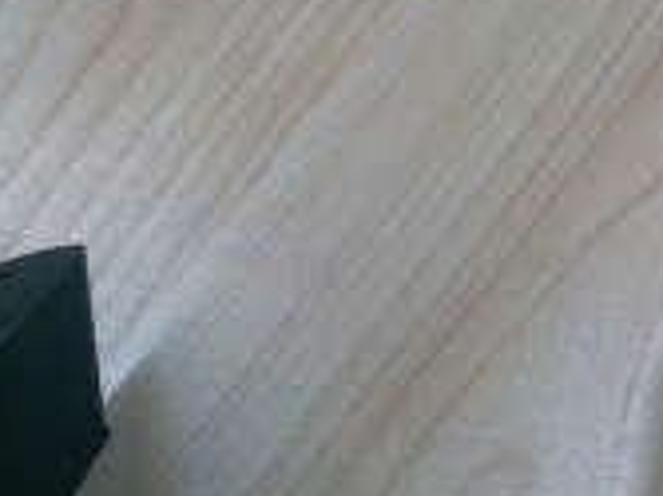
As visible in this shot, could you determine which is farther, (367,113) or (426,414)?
(367,113)

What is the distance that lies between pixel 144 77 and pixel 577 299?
7.0 centimetres

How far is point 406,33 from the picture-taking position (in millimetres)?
132

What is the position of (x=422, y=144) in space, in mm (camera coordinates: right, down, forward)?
(13, -14, 122)

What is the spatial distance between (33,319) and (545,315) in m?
0.063

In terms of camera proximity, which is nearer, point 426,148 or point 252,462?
point 252,462

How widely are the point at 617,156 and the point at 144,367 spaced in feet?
0.231

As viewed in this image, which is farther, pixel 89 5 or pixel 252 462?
pixel 89 5

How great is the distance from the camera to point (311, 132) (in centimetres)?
12.4

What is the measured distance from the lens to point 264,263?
114 millimetres

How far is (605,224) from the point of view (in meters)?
0.115

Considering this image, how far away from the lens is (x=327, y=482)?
3.92 inches

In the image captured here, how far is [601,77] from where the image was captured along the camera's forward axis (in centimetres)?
12.7

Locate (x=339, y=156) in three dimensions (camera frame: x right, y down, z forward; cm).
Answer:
(0.1, -1.3, 12.2)

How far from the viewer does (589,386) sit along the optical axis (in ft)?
0.343

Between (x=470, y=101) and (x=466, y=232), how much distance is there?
0.072ft

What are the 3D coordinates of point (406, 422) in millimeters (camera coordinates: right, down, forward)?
(9, 21, 103)

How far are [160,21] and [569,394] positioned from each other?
82mm

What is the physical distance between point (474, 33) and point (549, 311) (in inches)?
1.84

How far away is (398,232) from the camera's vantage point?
0.116 metres

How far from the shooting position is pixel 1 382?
2.78 inches
